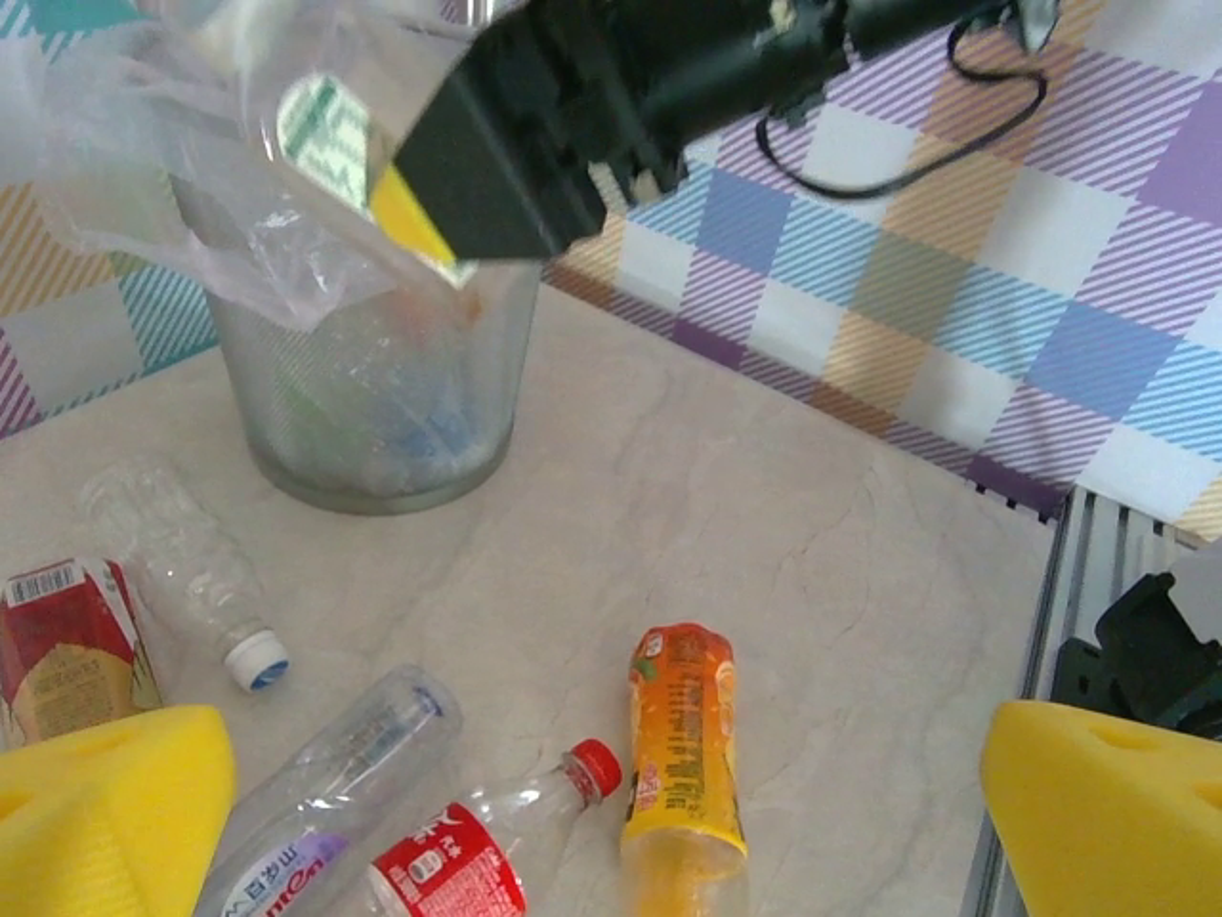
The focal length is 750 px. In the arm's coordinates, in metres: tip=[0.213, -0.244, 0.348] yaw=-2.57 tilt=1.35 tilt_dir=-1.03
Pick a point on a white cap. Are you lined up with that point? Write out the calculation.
White cap: at (256, 660)
Spot straight below the gripper: below the picture
Offset right in the picture ≈ -0.155 m
Offset up in the picture ≈ 0.207 m
Picture right, in the arm's axes = (cos(yaw), sin(yaw)) = (cos(-2.57), sin(-2.57)) = (-0.841, -0.541)
Picture up, in the arm's axes = (-sin(yaw), cos(yaw)) = (0.541, -0.841)
Move = offset right × picture right + offset up × picture up = -0.155 × (-0.841, -0.541) + 0.207 × (0.541, -0.841) = (0.242, -0.090) m
New position = tip + move = (0.213, -0.244) + (0.242, -0.090) = (0.455, -0.334) m
Distance to move = √(0.242² + (-0.090)²) = 0.258 m
Lined up (within 0.02 m)? 0.258 ≥ 0.02, so no
